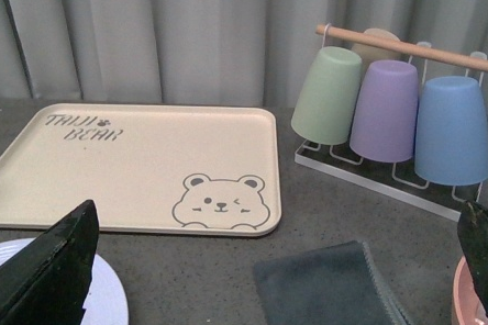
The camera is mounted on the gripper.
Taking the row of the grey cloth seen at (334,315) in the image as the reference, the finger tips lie above it.
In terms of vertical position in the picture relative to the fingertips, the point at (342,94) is further up.
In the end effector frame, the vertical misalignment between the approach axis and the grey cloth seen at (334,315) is 285 millimeters down.
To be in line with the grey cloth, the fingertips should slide 82 millimeters to the right.
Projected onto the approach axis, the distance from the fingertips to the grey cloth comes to 172 millimeters.
